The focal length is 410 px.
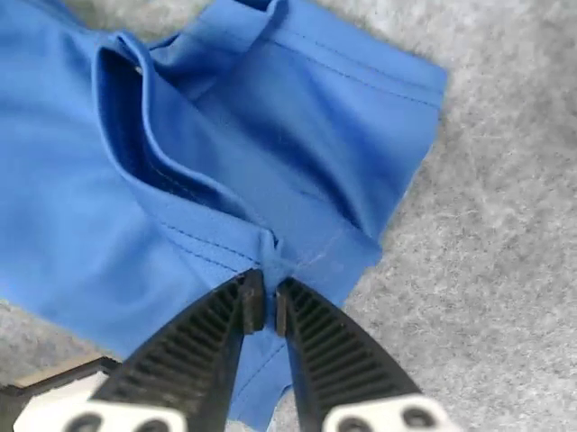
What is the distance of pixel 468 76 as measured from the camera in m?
0.166

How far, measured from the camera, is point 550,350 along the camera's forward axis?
22.5cm

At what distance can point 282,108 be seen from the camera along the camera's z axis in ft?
0.524

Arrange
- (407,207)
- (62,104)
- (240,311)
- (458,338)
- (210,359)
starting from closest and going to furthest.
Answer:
(210,359) → (240,311) → (62,104) → (407,207) → (458,338)

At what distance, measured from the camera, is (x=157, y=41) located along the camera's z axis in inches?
6.15

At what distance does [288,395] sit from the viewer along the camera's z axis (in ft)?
0.771

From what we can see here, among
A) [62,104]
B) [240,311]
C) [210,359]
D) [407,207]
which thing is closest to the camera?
[210,359]

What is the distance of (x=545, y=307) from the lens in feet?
0.699

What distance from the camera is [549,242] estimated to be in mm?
197

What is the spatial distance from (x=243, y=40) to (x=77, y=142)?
77mm

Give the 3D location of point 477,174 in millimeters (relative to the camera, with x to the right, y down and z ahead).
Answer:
(81, -19, 183)

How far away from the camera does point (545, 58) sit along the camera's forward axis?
0.163 m

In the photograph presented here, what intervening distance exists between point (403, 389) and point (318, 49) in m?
0.121

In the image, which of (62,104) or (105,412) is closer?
(105,412)

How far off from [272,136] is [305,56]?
0.032m

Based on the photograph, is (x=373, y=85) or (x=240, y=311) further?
(x=373, y=85)

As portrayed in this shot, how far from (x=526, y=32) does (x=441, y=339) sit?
0.152 m

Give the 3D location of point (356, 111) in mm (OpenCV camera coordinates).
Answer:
(23, -41, 159)

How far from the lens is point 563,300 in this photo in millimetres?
211

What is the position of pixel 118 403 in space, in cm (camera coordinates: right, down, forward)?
(-3.3, 3.5, 7.6)

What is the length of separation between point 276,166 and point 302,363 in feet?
0.296

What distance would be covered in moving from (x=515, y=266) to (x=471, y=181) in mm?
54

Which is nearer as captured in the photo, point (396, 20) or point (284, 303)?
point (284, 303)
